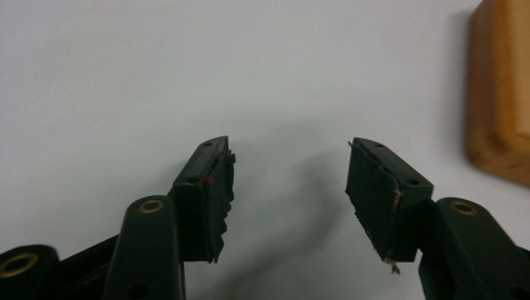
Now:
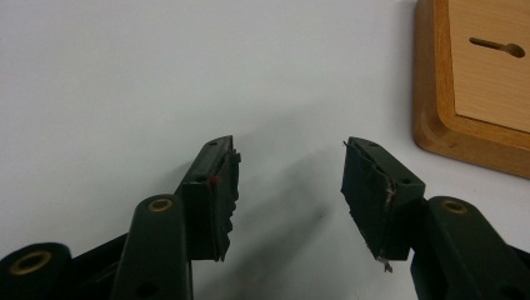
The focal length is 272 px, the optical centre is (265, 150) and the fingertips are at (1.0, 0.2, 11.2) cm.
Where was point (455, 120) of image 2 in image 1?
[517, 140]
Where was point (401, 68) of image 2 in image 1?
[453, 83]
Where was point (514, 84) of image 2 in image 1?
out of view
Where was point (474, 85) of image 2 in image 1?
out of view
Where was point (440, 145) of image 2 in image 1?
[498, 165]
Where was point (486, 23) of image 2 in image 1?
out of view
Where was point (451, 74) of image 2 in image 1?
[513, 92]
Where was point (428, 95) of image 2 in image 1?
[484, 112]
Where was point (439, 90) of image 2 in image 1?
[498, 107]
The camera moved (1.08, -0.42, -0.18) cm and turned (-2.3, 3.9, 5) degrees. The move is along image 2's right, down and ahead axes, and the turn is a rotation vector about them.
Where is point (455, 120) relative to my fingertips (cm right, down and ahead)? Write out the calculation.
Same point in image 1: (517, 140)
Lens distortion: small
Corrected for the turn = (517, 140) rotated by (2.3, -3.9, -5) degrees = (483, 110)
Parallax in x = 483 - 455 = 28 px
Pixels from centre = 483 - 265 = 218 px
Depth = (focal length * move right - pixels from centre * move ahead) / parallax = (272 * 1.08 - 218 * (-0.18)) / 28 = (293.76 - (-39.24)) / 28 = 333 / 28 = 11.9 cm
Right of the camera = (x - centre x) * depth / focal length = (455 - 265) * 11.9 / 272 = 8.3 cm
Down from the camera = (y - centre y) * depth / focal length = (120 - 150) * 11.9 / 272 = -1.3 cm
Offset = (right, down, depth) - fingertips = (8.3, -1.3, 11.9) - (1.0, 0.2, 11.2) = (7.3, -1.5, 0.7) cm
Between the fingers? no
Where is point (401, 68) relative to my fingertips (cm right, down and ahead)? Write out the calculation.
Same point in image 1: (453, 83)
Lens distortion: small
Corrected for the turn = (453, 83) rotated by (2.3, -3.9, -5) degrees = (422, 59)
Parallax in x = 422 - 401 = 21 px
Pixels from centre = 422 - 265 = 157 px
Depth = (focal length * move right - pixels from centre * move ahead) / parallax = (272 * 1.08 - 157 * (-0.18)) / 21 = (293.76 - (-28.26)) / 21 = 322.02 / 21 = 15.3 cm
Right of the camera = (x - centre x) * depth / focal length = (401 - 265) * 15.3 / 272 = 7.7 cm
Down from the camera = (y - centre y) * depth / focal length = (68 - 150) * 15.3 / 272 = -4.6 cm
Offset = (right, down, depth) - fingertips = (7.7, -4.6, 15.3) - (1.0, 0.2, 11.2) = (6.7, -4.8, 4.1) cm
Between the fingers? no
